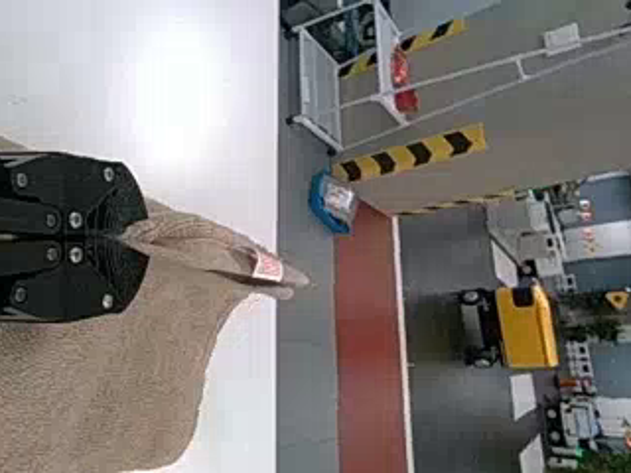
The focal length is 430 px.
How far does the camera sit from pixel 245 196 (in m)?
0.465

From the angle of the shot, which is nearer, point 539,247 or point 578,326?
point 539,247

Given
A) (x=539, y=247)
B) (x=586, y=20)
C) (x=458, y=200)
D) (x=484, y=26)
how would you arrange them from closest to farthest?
1. (x=586, y=20)
2. (x=484, y=26)
3. (x=458, y=200)
4. (x=539, y=247)

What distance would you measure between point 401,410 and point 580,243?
38.311ft

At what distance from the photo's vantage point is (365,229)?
267.3 cm

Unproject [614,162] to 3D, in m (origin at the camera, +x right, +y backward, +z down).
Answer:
(1.526, -2.252, -0.379)

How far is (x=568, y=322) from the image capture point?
477.03 inches

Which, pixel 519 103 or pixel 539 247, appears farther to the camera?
pixel 539 247

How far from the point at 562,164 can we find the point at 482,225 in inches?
142.29

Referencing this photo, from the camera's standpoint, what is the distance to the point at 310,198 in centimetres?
213.4

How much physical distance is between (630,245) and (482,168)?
11852mm

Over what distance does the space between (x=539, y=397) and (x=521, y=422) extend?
5.896 feet

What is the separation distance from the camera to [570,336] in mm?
12084

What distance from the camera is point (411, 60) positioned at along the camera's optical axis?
2.295 meters

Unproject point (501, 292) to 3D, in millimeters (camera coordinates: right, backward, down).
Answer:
(1712, -4029, 519)

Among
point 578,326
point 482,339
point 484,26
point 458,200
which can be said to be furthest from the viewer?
point 578,326

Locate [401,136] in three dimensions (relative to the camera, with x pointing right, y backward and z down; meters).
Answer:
(0.433, -2.201, -0.507)

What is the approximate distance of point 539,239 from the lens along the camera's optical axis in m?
7.186

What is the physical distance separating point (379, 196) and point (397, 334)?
909 millimetres

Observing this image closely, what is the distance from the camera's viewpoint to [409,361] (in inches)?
114.11

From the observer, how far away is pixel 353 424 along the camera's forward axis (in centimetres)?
216.5

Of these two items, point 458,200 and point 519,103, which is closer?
point 519,103

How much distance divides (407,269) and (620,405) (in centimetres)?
1163.0
